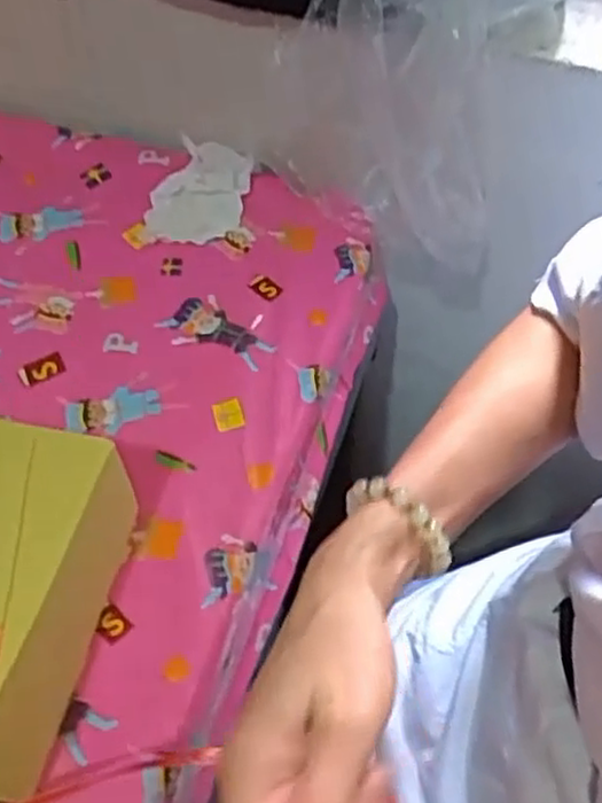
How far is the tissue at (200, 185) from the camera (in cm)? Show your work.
Endpoints: (212, 142), (186, 242)
True size ≈ 7.7 cm
Size in the image = √((212 - 186)² + (242 - 142)²) = 103 px
Focal length ≈ 820 px
Distance = focal length × true size / size in the image = 820 × 7.7 / 103 = 61.3 cm
